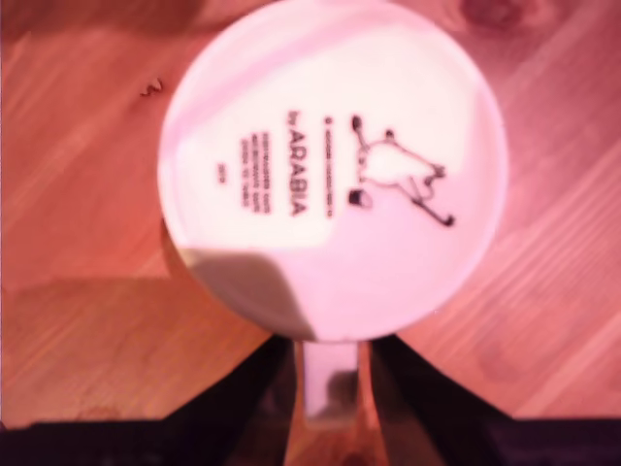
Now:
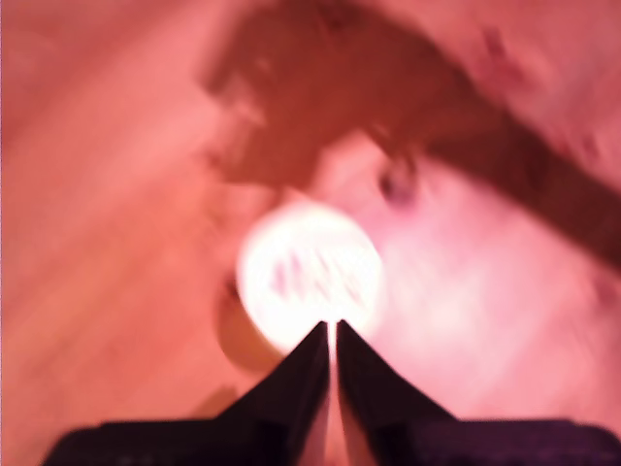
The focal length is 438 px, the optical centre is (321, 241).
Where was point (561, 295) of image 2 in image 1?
out of view
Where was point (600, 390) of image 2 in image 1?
out of view
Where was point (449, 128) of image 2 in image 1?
out of view
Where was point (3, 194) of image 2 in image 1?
out of view
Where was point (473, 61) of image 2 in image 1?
out of view
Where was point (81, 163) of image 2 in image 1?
out of view
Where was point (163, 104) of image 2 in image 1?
out of view
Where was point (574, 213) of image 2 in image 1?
out of view
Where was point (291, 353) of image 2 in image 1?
on the gripper
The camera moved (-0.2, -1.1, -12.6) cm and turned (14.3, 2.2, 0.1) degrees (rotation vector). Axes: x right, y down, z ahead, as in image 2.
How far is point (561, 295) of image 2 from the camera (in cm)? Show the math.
Match in image 1: out of view, so can't triangulate
Estimated depth ≈ 30.3 cm
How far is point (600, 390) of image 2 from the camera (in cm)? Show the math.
Match in image 1: out of view, so can't triangulate
Estimated depth ≈ 28.8 cm
